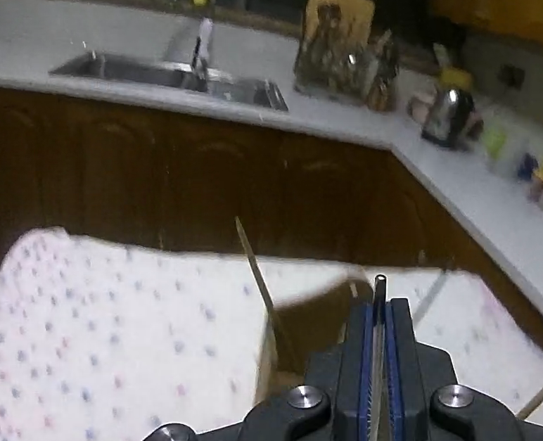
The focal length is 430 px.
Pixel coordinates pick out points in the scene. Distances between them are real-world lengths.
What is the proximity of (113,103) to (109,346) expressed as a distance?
2.856 ft

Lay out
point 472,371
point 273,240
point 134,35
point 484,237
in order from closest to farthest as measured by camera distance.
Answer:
1. point 472,371
2. point 484,237
3. point 273,240
4. point 134,35

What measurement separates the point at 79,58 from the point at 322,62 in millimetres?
927

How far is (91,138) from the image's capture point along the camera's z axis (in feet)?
3.890

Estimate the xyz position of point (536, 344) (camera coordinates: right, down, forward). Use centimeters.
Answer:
(41.3, 21.1, 59.6)

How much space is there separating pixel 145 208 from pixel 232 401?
3.173ft

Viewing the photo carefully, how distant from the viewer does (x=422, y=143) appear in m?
1.346

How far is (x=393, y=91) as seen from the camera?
162.9 centimetres

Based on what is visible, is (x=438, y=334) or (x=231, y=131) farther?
(x=231, y=131)

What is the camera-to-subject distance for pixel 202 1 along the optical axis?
5.579ft

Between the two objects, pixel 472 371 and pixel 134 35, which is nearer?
pixel 472 371

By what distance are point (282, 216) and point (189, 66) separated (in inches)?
28.98

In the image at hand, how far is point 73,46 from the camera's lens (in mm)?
1595

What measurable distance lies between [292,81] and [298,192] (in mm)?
614

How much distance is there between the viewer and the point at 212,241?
4.489 feet

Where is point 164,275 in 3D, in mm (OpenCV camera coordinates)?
(-144, 73, 573)

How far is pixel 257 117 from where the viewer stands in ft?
3.959

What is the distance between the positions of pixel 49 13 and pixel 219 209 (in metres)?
1.184

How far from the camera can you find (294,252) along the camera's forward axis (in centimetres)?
141.3

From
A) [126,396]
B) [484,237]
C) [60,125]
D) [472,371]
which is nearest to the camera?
[126,396]

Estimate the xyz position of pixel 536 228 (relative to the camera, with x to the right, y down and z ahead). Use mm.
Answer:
(631, 27, 922)

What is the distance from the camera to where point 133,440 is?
355mm

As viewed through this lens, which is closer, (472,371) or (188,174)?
(472,371)
